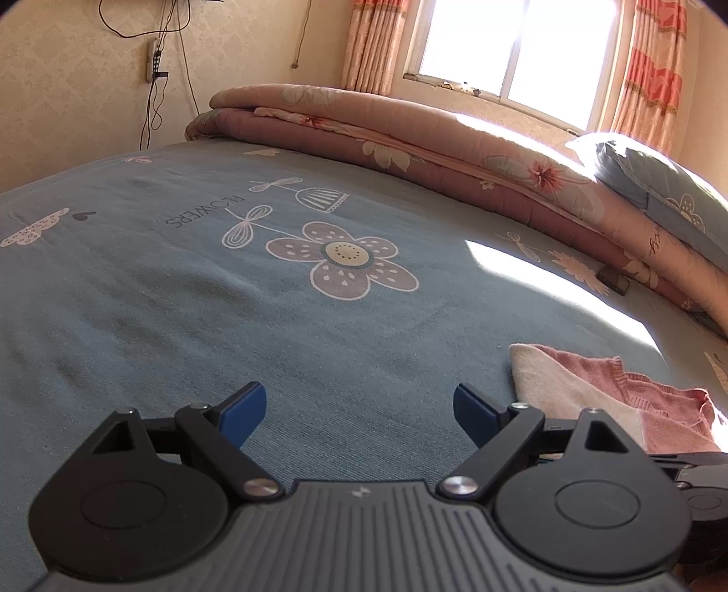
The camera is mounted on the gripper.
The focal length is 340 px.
Report the depth value at the point at (420, 195). In inches, please. Roughly is fine. Leave out the unit.
27

What's the depth of the point at (561, 359) in this frame (inches)? Roughly is fine. Leave out the unit.
11

what is distance of the point at (183, 111) to the camera
In inches, please. Roughly is fine. Leave out the unit.
50

